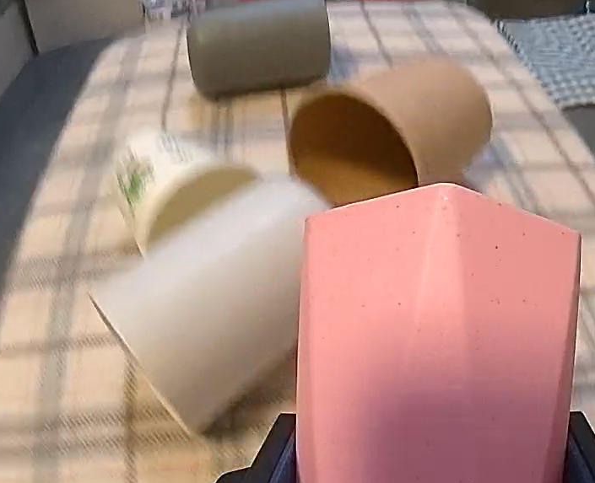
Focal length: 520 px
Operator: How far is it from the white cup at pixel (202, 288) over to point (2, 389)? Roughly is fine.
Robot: 15 cm
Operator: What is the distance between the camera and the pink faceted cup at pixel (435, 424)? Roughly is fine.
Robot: 8 cm
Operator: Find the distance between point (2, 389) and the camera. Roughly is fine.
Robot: 24 cm
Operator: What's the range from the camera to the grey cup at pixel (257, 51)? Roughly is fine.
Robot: 36 cm
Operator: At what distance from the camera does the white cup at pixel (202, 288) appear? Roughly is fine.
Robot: 19 cm
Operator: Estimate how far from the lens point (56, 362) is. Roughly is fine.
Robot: 25 cm
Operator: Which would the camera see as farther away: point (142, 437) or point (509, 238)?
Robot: point (142, 437)
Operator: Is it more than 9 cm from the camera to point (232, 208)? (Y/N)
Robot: Y
